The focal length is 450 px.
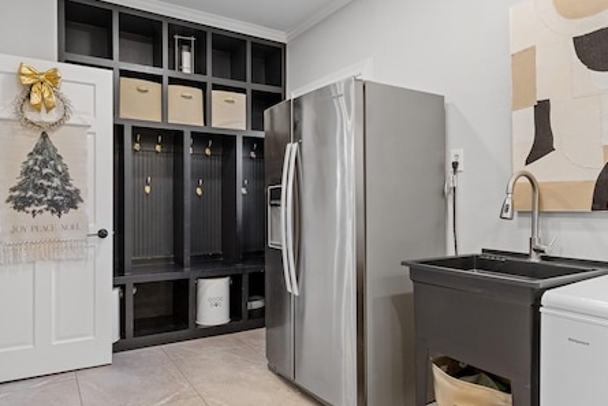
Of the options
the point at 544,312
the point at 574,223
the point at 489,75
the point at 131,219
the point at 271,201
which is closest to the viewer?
the point at 544,312

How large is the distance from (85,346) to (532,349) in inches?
106

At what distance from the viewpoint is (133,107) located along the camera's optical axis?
3480mm

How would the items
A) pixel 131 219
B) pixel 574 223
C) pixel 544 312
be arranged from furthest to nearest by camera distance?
1. pixel 131 219
2. pixel 574 223
3. pixel 544 312

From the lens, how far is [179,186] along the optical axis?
3.83 m

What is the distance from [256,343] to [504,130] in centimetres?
238

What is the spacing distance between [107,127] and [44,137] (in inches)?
15.7

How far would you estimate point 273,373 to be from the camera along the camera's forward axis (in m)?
2.93

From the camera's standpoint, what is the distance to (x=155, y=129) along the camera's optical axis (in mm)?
3650

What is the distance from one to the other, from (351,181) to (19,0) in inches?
103

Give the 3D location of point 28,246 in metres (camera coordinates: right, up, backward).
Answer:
(-1.75, -0.28, -2.80)

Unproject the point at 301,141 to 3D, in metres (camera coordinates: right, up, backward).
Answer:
(-0.02, 0.35, -2.58)

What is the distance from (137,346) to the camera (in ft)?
11.1

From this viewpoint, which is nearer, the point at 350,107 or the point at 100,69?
the point at 350,107

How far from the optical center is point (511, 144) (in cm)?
232

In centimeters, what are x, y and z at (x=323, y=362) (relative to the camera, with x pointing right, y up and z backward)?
(10, -86, -244)

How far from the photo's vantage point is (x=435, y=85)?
9.04 feet

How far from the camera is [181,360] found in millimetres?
3166

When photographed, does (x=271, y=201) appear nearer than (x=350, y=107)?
No

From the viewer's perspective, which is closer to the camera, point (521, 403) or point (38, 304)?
point (521, 403)

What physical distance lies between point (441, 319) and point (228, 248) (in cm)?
248

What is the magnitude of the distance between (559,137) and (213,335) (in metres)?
2.88

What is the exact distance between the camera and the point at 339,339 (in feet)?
7.67
